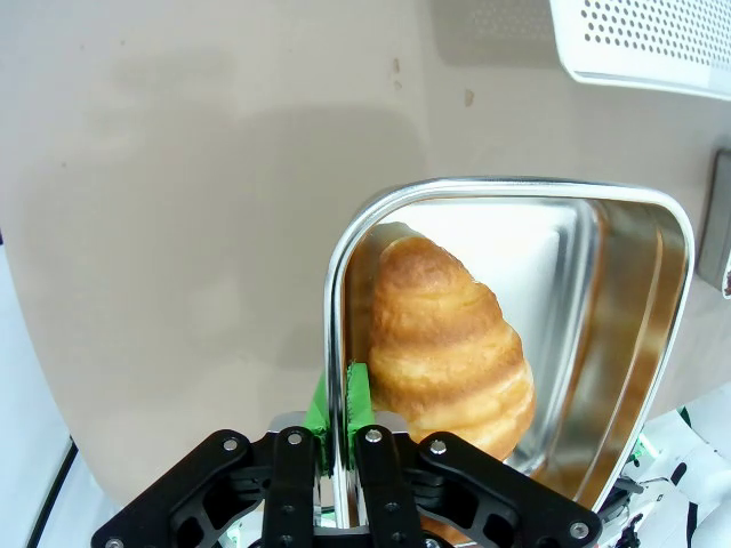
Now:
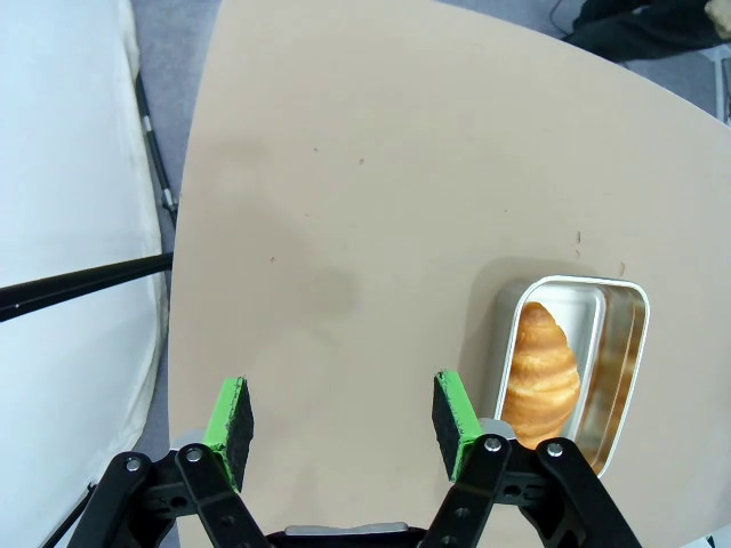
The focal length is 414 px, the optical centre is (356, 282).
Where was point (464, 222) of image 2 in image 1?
[241, 74]
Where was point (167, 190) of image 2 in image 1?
hidden
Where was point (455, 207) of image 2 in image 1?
[228, 60]
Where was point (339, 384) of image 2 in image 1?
[152, 275]
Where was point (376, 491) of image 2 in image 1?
[228, 383]
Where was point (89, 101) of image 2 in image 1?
out of view
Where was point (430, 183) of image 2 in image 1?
[196, 43]
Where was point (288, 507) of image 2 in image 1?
[153, 411]
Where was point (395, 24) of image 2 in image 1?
out of view
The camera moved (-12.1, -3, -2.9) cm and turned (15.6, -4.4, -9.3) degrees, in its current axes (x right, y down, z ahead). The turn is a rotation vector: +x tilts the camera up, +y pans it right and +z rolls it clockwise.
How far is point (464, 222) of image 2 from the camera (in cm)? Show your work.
Match in image 1: (241, 74)
Lens distortion: too large to triangulate
Depth ≈ 30.8 cm
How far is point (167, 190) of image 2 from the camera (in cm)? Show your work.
Match in image 1: hidden, so can't triangulate
Depth ≈ 123.5 cm
